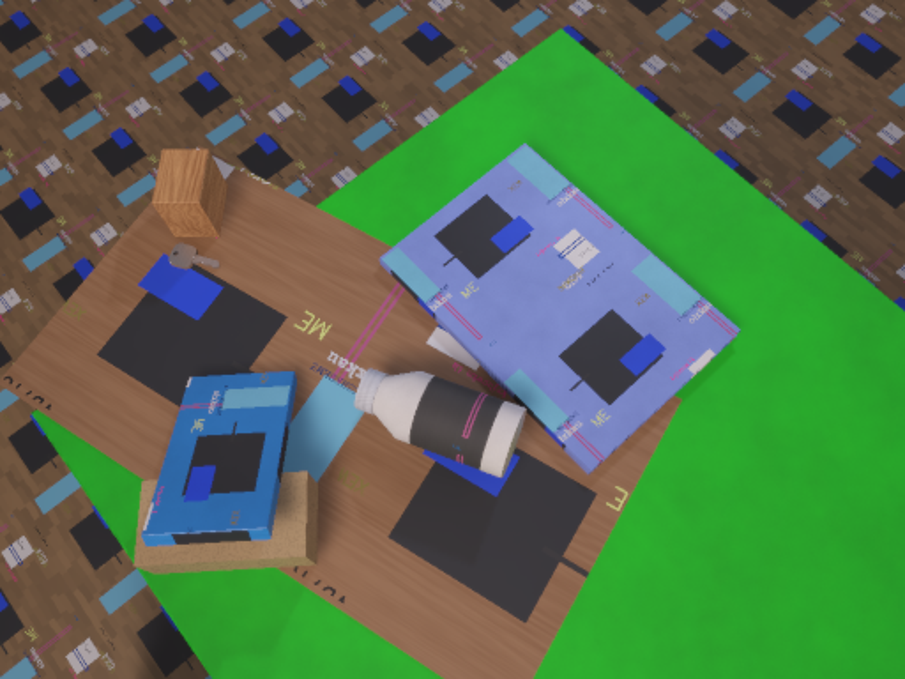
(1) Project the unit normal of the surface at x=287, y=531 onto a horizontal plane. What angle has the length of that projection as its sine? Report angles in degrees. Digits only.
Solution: 0
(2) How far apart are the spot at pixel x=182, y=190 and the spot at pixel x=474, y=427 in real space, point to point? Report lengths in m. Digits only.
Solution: 0.286
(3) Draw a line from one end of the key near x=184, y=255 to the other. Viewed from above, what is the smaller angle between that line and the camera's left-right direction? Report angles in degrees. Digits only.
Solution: 18
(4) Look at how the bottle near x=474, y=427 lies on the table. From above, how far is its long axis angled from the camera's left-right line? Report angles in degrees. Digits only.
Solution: 22
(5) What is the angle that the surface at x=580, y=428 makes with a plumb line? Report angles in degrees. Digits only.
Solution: 90
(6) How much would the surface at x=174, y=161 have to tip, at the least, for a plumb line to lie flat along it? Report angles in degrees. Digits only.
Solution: 90
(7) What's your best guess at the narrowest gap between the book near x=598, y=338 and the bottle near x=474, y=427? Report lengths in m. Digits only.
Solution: 0.009
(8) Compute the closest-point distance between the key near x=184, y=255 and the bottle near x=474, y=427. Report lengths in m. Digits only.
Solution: 0.162
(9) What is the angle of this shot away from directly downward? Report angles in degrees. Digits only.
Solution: 23
